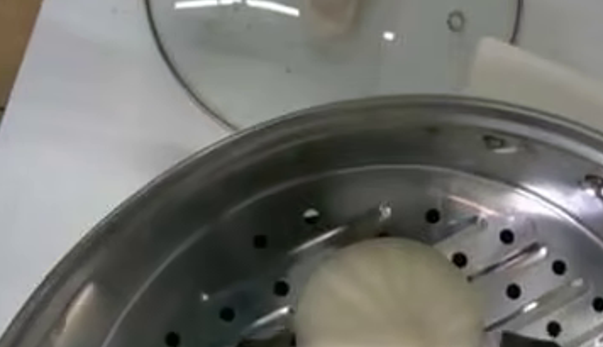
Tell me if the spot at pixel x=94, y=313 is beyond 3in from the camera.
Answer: yes
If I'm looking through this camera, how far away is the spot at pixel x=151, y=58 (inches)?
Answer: about 16.7in
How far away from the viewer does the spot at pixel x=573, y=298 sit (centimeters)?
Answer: about 23.2cm
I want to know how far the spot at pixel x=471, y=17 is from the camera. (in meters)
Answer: about 0.420m
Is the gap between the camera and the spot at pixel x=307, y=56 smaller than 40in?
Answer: yes
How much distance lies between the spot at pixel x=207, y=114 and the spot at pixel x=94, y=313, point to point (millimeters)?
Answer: about 229mm
